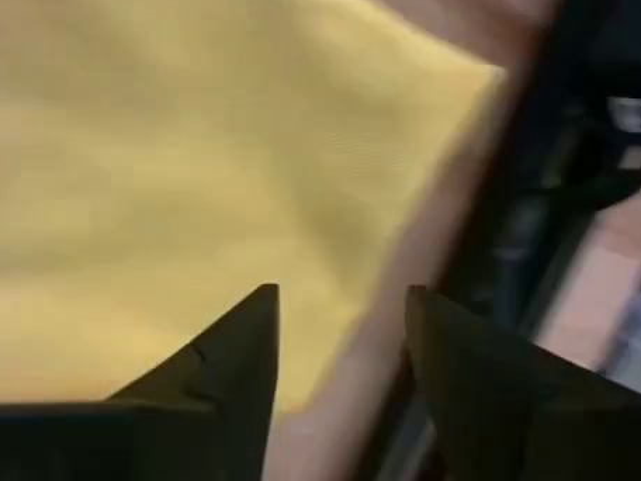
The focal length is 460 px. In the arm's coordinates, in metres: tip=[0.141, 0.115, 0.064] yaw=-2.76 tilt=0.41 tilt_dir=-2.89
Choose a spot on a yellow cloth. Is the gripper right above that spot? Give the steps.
Yellow cloth: pixel (117, 186)
Where the gripper would land: (260, 202)
Error right in the picture ~ -0.050 m
Error up in the picture ~ 0.013 m
Picture right, in the arm's axes = (cos(yaw), sin(yaw)) = (cos(-2.76), sin(-2.76)) = (-0.928, -0.372)
Picture up, in the arm's axes = (-sin(yaw), cos(yaw)) = (0.372, -0.928)
Move = error right * picture right + error up * picture up = -0.050 * (-0.928, -0.372) + 0.013 * (0.372, -0.928) = (0.051, 0.007) m
Target = tip + move = (0.141, 0.115) + (0.051, 0.007) = (0.192, 0.122) m
Length of the move = sqrt(0.051**2 + 0.007**2) = 0.051 m
Lined up (within 0.02 m)? 0.051 >= 0.02, so no
